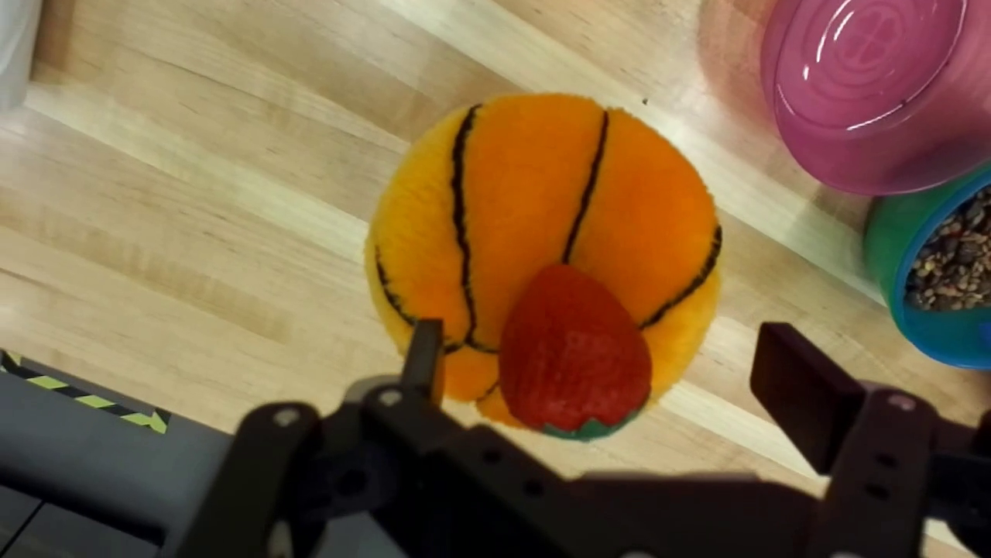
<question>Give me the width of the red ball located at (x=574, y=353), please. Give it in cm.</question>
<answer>I'd put it at 4.1 centimetres.</answer>
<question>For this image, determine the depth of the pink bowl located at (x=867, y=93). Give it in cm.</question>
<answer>Looks like 27.5 centimetres.</answer>
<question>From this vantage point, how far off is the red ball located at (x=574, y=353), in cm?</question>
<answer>Looks like 14.8 centimetres.</answer>
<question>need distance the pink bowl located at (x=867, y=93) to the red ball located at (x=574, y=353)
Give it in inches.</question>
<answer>The distance is about 9.1 inches.</answer>
